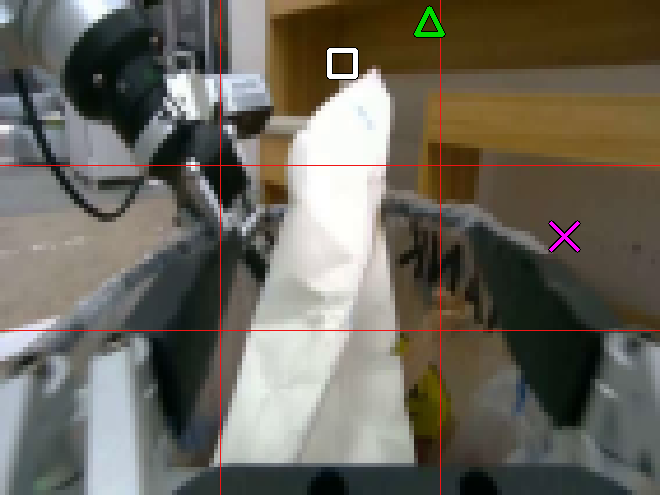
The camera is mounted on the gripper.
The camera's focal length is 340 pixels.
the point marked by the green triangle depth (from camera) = 113.7 cm.
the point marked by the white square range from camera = 147.2 cm.
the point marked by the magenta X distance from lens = 104.2 cm.
